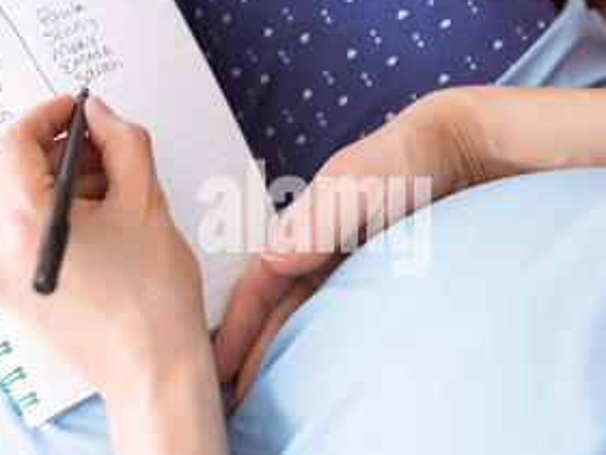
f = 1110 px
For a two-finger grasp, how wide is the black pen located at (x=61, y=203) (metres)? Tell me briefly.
About 0.010 m, judging by the image.
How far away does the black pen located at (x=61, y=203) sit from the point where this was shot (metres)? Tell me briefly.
It's roughly 0.667 m from the lens.
